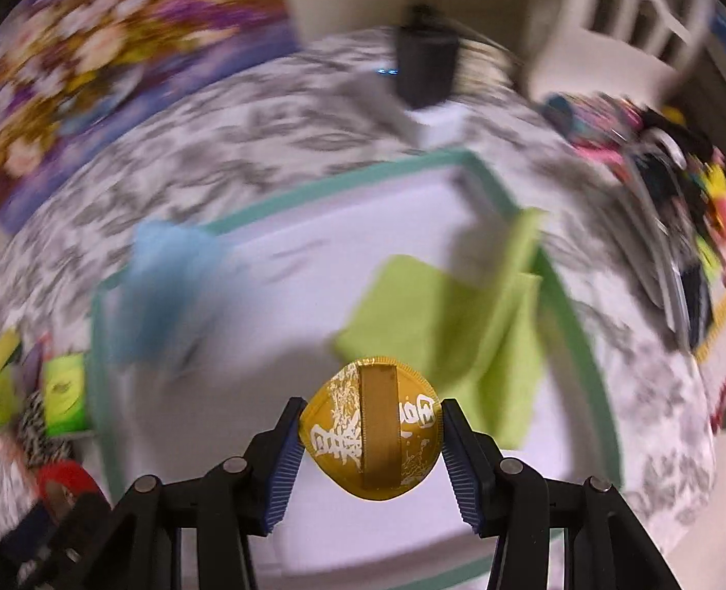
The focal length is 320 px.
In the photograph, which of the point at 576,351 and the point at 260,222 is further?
the point at 260,222

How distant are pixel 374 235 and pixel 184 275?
0.117 meters

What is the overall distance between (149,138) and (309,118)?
20.9 centimetres

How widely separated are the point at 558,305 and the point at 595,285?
0.061m

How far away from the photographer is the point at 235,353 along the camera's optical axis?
174mm

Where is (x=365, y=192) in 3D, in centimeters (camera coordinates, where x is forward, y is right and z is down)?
(20.0, 0.1, -6.7)

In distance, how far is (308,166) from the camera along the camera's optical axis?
0.752 feet

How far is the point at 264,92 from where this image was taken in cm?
28.3

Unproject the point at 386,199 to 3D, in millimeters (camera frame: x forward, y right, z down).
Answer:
(207, 16, -65)

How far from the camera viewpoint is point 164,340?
149 mm

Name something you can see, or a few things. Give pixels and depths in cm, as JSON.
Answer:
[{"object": "round gold pouch", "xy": [371, 429], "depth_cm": 9.7}, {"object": "green cloth", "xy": [445, 329], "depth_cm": 16.7}, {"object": "blue face mask", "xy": [167, 279], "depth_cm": 15.4}]

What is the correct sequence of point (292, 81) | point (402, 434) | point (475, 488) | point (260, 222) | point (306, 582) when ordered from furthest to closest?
point (292, 81), point (260, 222), point (306, 582), point (402, 434), point (475, 488)

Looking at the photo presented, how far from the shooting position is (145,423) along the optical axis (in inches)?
6.30

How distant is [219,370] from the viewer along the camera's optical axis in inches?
6.72

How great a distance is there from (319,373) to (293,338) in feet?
0.083

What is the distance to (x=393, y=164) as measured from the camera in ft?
0.611

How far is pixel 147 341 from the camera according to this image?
14.1cm

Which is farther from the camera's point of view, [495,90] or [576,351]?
[495,90]
